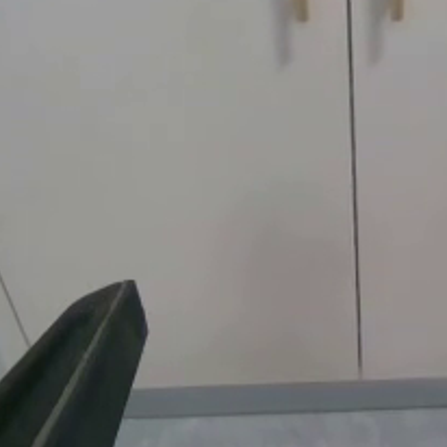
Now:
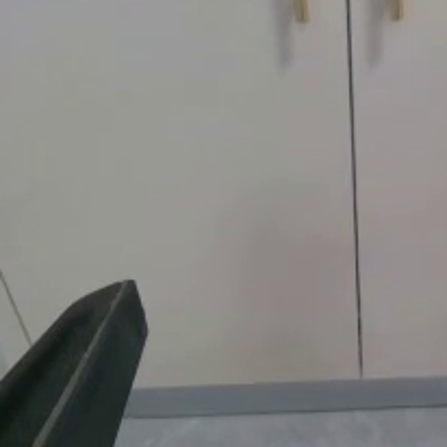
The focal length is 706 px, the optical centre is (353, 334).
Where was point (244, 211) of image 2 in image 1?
[243, 211]
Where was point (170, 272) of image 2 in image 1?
[168, 272]
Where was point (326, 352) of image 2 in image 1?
[325, 353]
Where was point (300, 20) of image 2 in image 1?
[300, 20]
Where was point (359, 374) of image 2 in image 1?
[358, 375]
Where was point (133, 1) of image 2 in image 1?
[131, 0]
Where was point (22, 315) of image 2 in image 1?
[20, 316]
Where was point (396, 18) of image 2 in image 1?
[396, 18]
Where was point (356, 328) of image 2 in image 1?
[356, 329]
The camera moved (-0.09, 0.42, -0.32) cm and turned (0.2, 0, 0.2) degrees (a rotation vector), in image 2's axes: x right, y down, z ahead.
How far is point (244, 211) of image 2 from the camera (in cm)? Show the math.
Same point in image 1: (243, 211)
Lens distortion: small
Without the rotation = (243, 211) rotated by (-0.2, 0, -0.2) degrees = (243, 214)
Shift in y = 214 − 211 = 3 px, too small to triangulate
Depth by eye ≈ 70.5 cm
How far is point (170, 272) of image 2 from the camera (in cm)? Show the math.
Same point in image 1: (168, 272)
Lens distortion: small
Without the rotation = (168, 272) rotated by (-0.2, 0, -0.2) degrees = (168, 275)
Shift in y = 275 − 272 = 3 px, too small to triangulate
Depth by eye ≈ 74.9 cm
